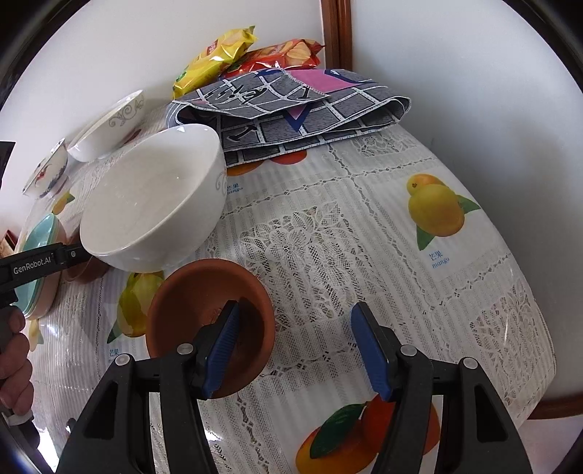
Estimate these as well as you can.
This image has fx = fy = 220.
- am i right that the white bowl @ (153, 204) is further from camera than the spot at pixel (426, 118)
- No
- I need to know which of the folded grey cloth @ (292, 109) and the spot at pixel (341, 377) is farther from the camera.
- The folded grey cloth @ (292, 109)
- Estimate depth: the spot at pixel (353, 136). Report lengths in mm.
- 195mm
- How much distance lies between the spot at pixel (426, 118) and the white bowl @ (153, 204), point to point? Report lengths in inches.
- 16.5in
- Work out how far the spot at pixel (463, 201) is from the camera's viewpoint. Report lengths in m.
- 0.155m
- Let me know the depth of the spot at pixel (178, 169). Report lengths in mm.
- 156mm
